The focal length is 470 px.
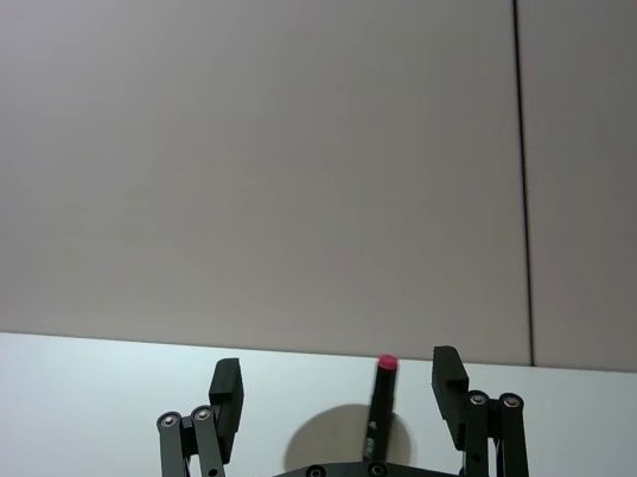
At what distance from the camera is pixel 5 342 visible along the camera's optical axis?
30.05 inches

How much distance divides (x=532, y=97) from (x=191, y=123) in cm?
34.6

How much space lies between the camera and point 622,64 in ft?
1.148

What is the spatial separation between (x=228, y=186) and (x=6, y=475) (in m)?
0.391

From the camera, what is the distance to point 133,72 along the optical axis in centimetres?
51.5

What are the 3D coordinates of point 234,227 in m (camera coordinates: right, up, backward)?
(-0.100, 0.014, -0.555)

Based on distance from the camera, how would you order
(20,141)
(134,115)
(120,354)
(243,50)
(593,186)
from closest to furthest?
1. (593,186)
2. (243,50)
3. (134,115)
4. (20,141)
5. (120,354)

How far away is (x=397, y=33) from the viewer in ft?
1.318

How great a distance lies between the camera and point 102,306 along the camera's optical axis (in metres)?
0.703

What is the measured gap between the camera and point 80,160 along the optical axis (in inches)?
23.50

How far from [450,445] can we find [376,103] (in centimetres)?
32.4

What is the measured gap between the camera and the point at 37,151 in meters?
0.617

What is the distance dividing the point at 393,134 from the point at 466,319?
0.211 metres

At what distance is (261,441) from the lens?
48.4 cm

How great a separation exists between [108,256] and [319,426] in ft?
1.459

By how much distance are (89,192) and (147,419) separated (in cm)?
29.7

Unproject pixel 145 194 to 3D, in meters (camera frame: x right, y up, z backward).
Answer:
(-0.215, 0.056, -0.583)

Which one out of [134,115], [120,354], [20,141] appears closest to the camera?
[134,115]

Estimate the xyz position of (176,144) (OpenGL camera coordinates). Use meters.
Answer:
(-0.163, 0.108, -0.534)

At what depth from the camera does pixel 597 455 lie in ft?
1.275

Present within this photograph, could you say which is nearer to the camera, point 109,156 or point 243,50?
point 243,50

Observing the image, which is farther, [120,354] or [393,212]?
[120,354]
